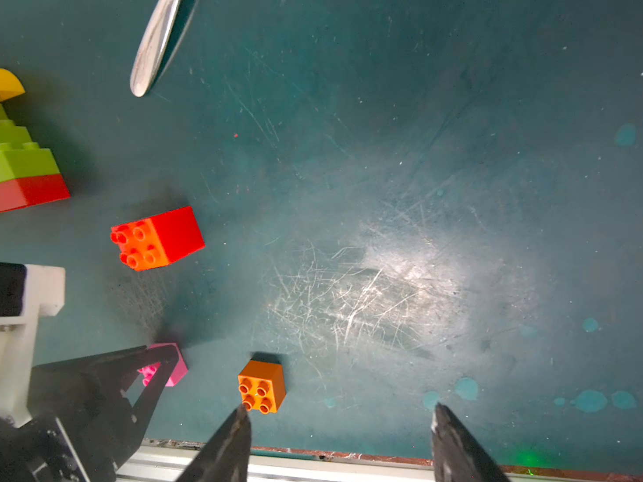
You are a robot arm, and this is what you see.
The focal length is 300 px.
If the orange brick at pixel [262, 386] were spun around to face directly away from the red brick at pixel [158, 236], which side of the picture would it be facing, left or right? Right.
If the image were flipped so that left becomes right, which side of the red brick at pixel [158, 236] would the orange brick at pixel [262, 386] be on, left or right? Left.
